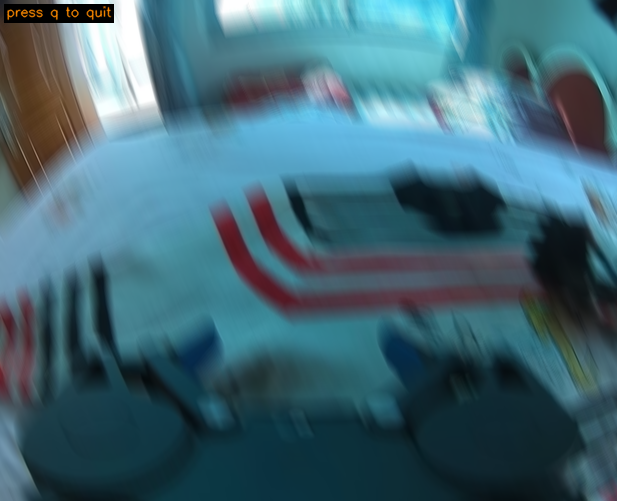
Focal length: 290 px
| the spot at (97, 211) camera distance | 32 cm |
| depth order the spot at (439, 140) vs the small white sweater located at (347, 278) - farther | the spot at (439, 140) |
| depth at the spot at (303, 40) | 140 cm |
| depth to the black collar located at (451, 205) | 32 cm |
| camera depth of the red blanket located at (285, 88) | 134 cm |
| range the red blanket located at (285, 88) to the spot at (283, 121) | 109 cm |
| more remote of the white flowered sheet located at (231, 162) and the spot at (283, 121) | the spot at (283, 121) |
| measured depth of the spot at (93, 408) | 5 cm |
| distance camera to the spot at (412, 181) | 33 cm |
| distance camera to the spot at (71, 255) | 27 cm |
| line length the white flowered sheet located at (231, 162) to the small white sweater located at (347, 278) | 25 cm |
